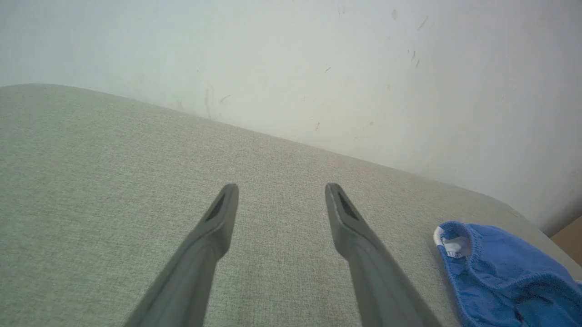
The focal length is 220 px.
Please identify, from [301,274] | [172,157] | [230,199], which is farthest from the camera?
[172,157]

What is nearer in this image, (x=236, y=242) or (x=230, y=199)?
(x=230, y=199)

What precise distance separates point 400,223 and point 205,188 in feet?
0.785

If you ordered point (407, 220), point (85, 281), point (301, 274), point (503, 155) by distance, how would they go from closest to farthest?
point (85, 281) → point (301, 274) → point (407, 220) → point (503, 155)

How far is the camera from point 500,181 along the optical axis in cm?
67.3

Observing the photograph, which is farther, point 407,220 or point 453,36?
point 453,36

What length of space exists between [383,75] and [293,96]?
0.200 m

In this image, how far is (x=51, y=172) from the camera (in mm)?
193

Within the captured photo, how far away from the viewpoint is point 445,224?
25.9 cm

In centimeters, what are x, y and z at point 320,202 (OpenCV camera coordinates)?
(3.6, 5.3, 26.7)

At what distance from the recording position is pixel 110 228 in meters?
0.168

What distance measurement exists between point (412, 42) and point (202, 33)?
42.3cm

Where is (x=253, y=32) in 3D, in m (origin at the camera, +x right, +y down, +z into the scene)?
(-0.069, -0.246, 0.435)

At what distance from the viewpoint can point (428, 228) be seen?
29.4cm

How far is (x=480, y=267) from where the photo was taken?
0.231 m

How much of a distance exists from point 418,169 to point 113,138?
0.690 meters

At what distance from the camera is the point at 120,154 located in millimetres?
238

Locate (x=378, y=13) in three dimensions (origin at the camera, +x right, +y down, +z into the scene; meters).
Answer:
(0.171, -0.278, 0.420)

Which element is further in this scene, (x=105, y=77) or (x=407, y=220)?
(x=105, y=77)

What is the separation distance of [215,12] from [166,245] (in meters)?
0.422

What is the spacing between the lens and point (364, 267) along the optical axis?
65 mm

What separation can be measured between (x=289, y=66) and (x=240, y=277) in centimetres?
41.8

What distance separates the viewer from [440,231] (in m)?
0.256
